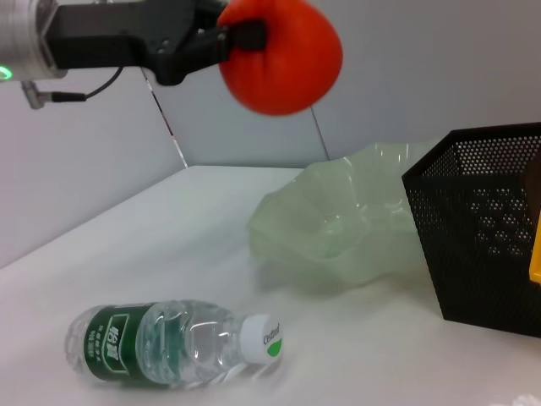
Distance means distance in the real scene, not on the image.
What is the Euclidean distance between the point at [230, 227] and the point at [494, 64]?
Measured in 3D, the distance from the point at [230, 227] to the point at [494, 64] is 0.347 metres.
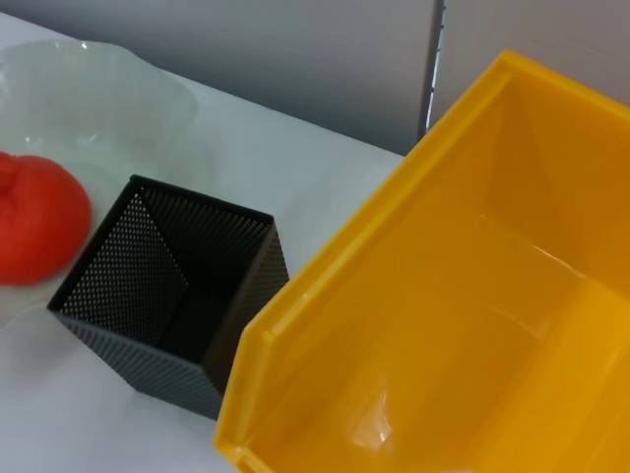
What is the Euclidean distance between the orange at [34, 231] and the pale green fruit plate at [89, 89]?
Measured in 3D, the distance from the orange at [34, 231] to the pale green fruit plate at [89, 89] is 0.117 metres.
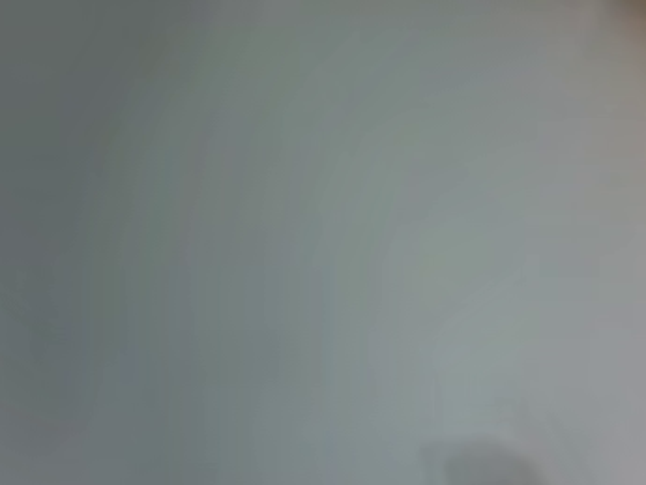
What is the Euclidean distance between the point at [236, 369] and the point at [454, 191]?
Measured in 3D, the distance from the point at [236, 369] to the point at [454, 191] is 0.058 metres.
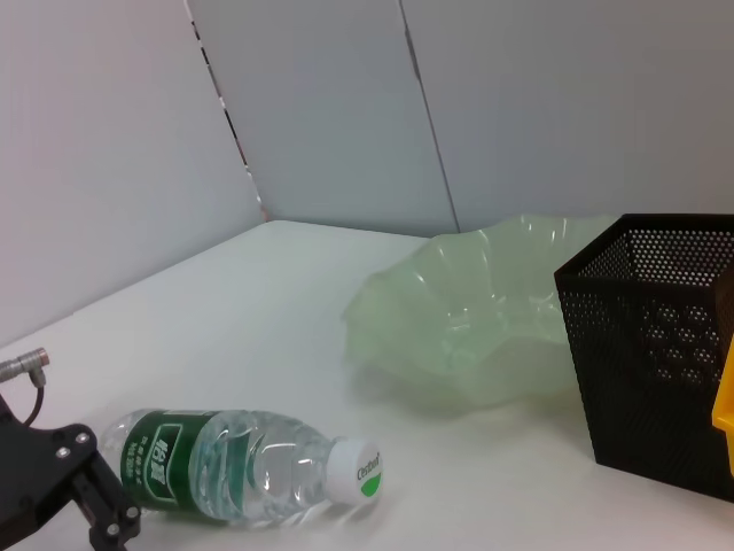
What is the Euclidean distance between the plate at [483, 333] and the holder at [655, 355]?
Measured in 3D, the distance from the plate at [483, 333] to the holder at [655, 355] is 0.221 metres.
